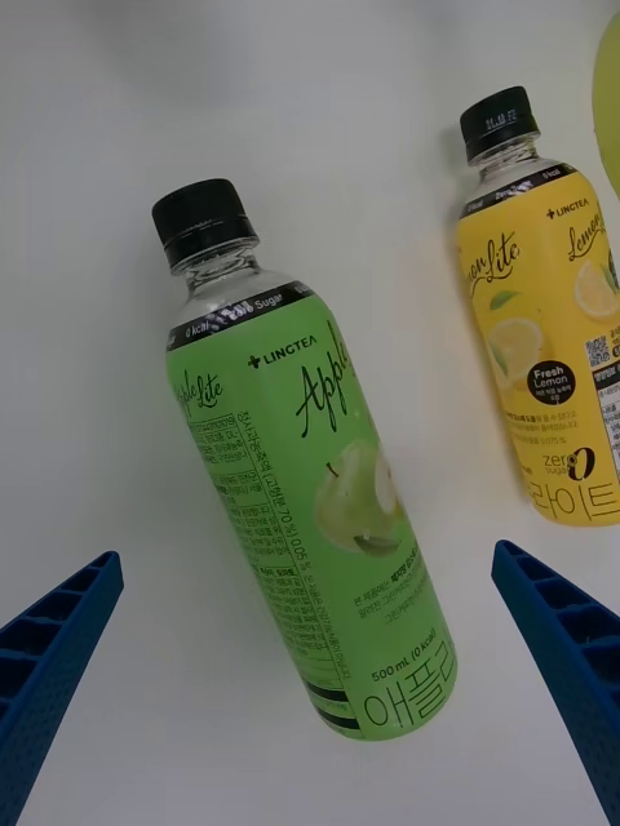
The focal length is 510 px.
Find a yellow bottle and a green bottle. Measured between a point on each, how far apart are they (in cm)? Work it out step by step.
Yellow bottle: pixel (539, 271), depth ≈ 21.7 cm
Green bottle: pixel (277, 405), depth ≈ 15.5 cm
Gap in the image plane ≈ 12.4 cm
Depth gap = 21.7 − 15.5 = 6.2 cm
Distance = √(gap in the image plane² + depth gap²) = √(12.4² + 6.2²) = 13.9 cm
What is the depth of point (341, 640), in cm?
17.2
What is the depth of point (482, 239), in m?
0.228
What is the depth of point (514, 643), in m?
0.291
